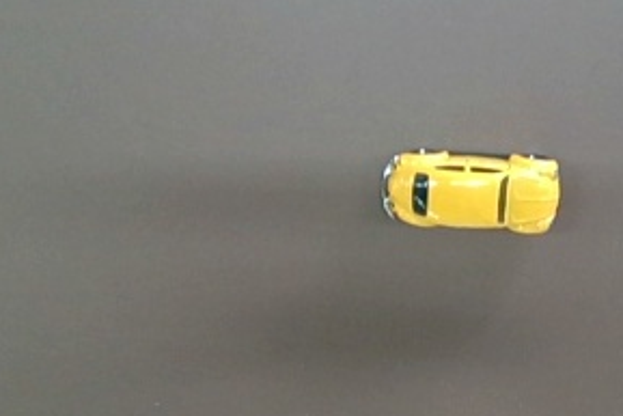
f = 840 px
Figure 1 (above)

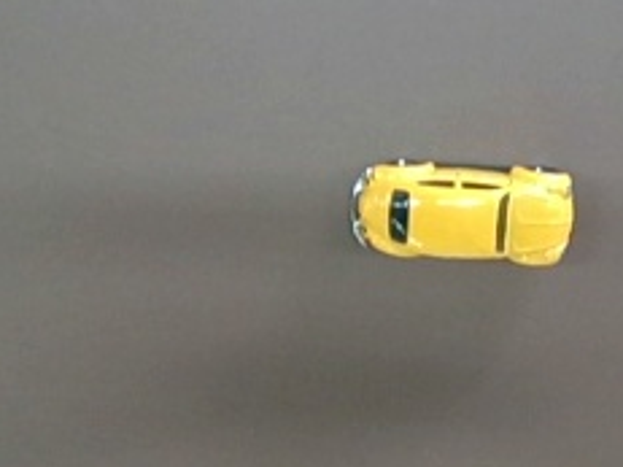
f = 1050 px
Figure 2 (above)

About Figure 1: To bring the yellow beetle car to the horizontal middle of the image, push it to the left.
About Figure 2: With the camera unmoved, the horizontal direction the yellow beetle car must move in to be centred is left.
